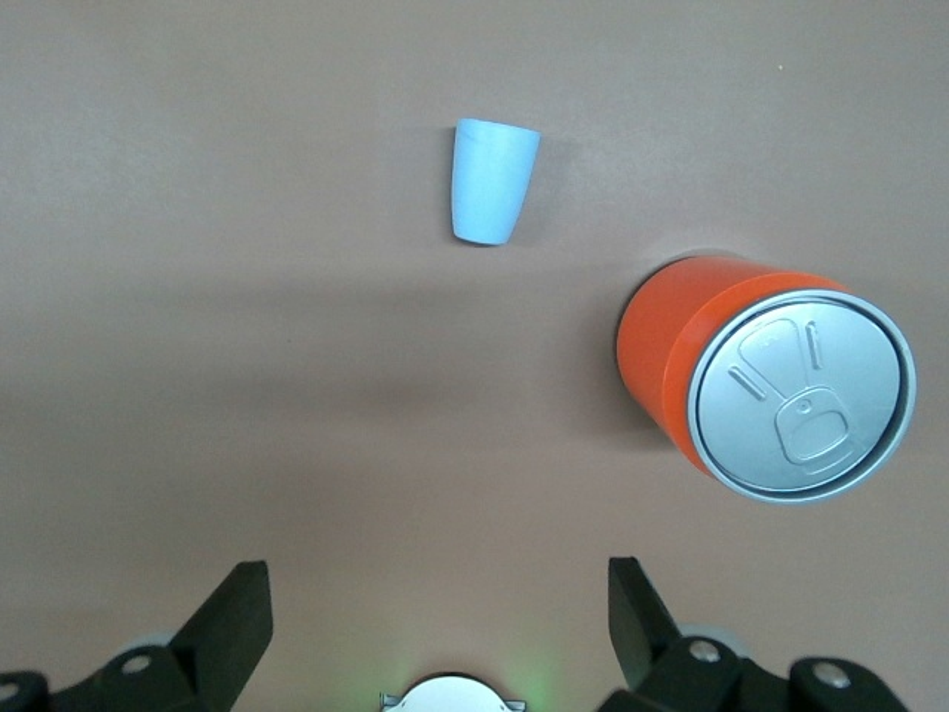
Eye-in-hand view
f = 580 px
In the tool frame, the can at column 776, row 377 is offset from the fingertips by two hundred thirty millimetres right, sixteen millimetres up and two hundred fifty-four millimetres forward.
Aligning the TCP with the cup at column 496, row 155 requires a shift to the right.
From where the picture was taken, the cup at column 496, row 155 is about five hundred five millimetres away.
